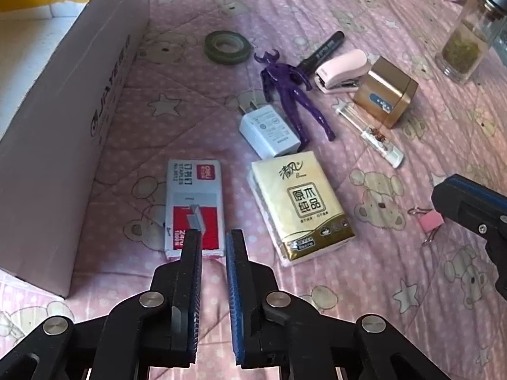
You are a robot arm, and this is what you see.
width of the tape roll at (226, 47) (millimeters):
49
the pink stapler at (338, 74) to the tape roll at (226, 47) dist (millimeters):
118
